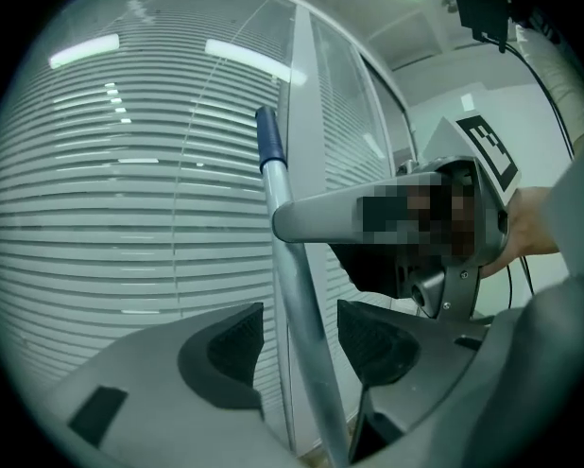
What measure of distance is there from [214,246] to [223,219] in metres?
0.038

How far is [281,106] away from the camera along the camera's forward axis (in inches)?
9.24

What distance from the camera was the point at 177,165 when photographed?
156 millimetres

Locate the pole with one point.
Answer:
[293, 301]

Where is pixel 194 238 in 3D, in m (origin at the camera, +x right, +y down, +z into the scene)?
(-0.129, 0.007, 0.169)

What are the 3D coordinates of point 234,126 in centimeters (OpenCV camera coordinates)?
(-9.6, -17.7, 19.4)

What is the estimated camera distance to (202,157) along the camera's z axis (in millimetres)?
173

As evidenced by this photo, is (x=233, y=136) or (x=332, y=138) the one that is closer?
(x=233, y=136)

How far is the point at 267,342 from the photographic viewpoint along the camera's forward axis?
0.221 metres

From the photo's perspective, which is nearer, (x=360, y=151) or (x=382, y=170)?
(x=360, y=151)

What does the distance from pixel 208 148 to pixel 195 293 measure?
0.674 ft

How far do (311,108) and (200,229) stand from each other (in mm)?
348

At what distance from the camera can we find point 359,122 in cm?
40.5

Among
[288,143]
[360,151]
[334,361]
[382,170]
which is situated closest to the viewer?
[288,143]

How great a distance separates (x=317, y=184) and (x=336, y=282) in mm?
214

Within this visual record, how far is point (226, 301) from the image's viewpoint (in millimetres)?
187

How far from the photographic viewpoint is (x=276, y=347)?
8.96 inches

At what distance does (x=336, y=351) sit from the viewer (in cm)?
30.4
